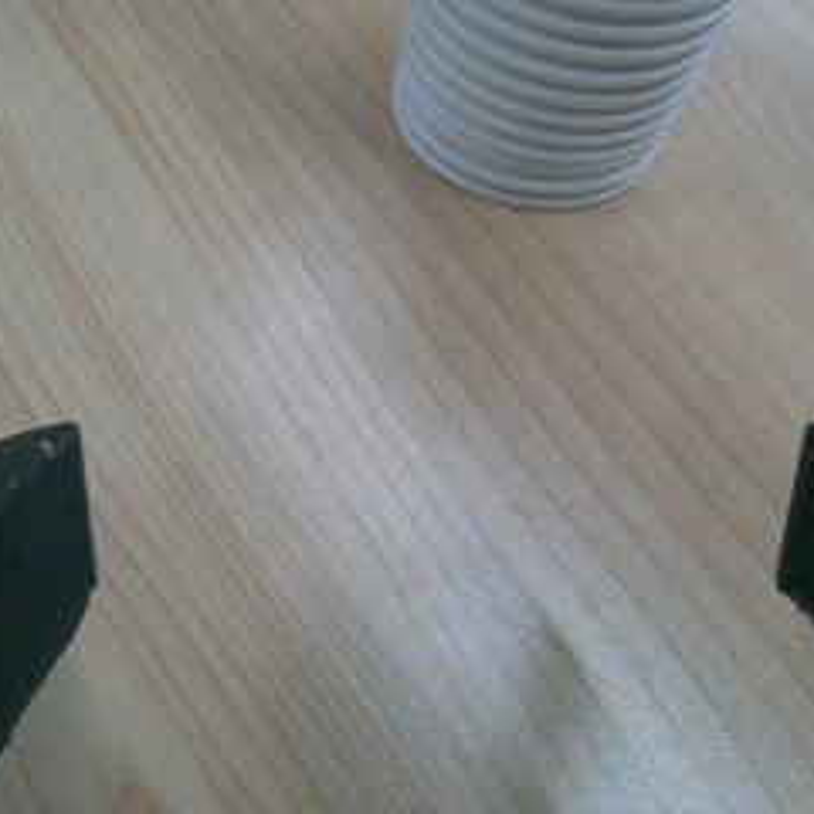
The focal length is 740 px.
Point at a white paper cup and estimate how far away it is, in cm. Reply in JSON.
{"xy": [540, 83], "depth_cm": 15.3}
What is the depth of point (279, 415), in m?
0.152
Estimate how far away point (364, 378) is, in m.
0.158
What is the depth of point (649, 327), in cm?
17.1
